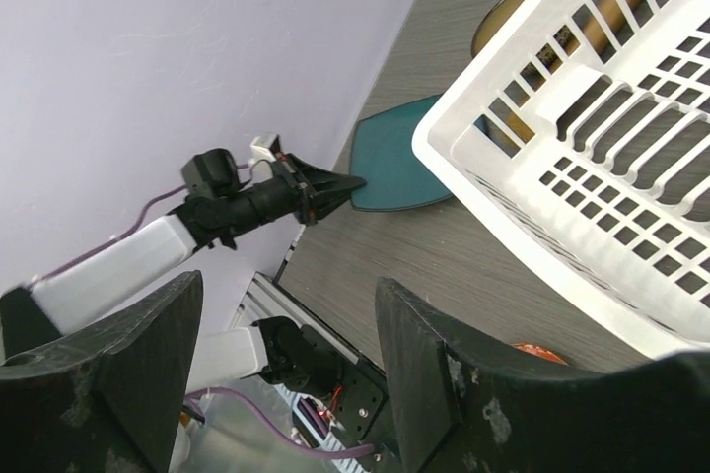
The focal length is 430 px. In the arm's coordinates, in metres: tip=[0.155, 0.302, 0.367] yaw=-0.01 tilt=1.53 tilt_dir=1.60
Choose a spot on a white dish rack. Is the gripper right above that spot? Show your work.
White dish rack: pixel (586, 189)
Where the gripper would land: (644, 430)
Error right in the picture ~ 0.047 m (measured in the arm's xy plane; from this camera angle, the point appears left of the landing spot)
Error up in the picture ~ 0.206 m
Picture right, in the arm's axes = (cos(yaw), sin(yaw)) = (cos(-0.01), sin(-0.01)) = (1.000, -0.010)
Picture up, in the arm's axes = (-sin(yaw), cos(yaw)) = (0.010, 1.000)
Move = error right * picture right + error up * picture up = 0.047 * (1.000, -0.010) + 0.206 * (0.010, 1.000) = (0.049, 0.206) m
Target = tip + move = (0.155, 0.302) + (0.049, 0.206) = (0.204, 0.508) m
Length of the move = sqrt(0.049**2 + 0.206**2) = 0.212 m
Lined up (within 0.02 m)? 0.212 >= 0.02, so no
